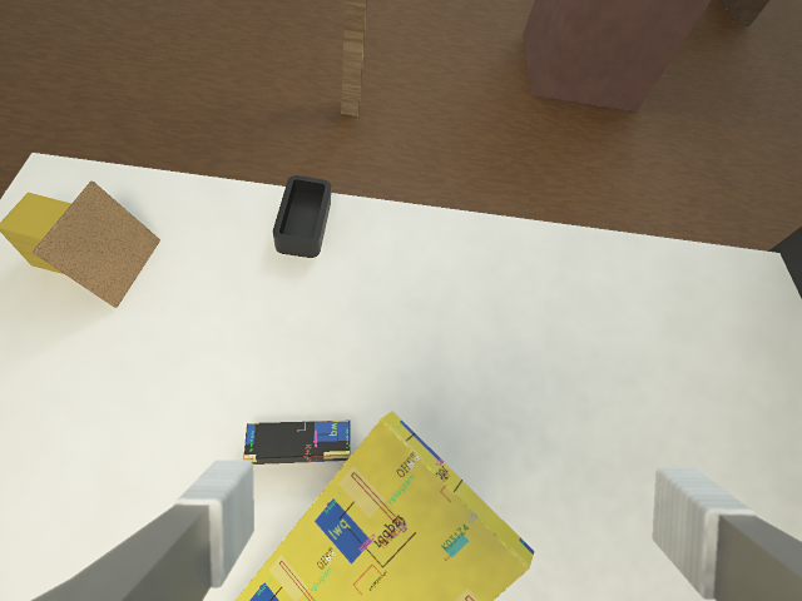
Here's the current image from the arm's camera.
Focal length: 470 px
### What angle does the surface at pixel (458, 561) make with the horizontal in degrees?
48°

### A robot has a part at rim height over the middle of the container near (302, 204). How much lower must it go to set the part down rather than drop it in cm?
2 centimetres

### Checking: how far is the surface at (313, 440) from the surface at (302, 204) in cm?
25 centimetres

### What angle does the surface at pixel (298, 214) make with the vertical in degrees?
90°

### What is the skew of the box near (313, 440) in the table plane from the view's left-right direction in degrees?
4°

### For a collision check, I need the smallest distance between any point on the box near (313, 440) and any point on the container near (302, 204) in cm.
17 centimetres

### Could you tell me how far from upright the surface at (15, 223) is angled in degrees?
90°

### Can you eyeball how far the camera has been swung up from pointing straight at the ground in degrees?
32°

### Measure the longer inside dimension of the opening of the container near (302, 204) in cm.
7 centimetres

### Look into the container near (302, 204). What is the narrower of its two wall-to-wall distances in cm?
3 centimetres

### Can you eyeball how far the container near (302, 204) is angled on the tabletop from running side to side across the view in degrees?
85°

